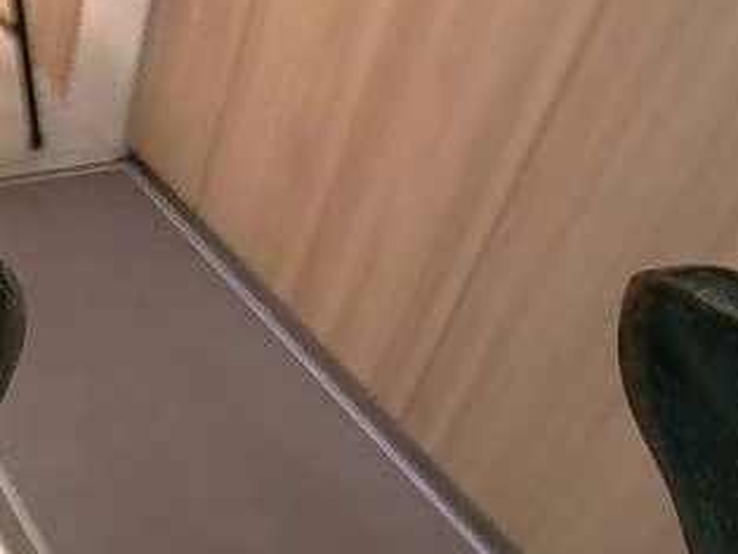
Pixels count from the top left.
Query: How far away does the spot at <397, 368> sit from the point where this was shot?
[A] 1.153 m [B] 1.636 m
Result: A
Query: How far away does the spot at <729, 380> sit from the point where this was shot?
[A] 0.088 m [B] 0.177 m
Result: A
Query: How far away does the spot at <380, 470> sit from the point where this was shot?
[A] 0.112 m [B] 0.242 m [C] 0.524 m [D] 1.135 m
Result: D
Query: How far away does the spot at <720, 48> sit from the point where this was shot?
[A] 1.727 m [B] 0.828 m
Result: B
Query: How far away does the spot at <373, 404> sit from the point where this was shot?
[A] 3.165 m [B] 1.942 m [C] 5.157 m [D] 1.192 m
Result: D
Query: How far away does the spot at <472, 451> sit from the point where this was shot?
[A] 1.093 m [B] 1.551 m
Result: A
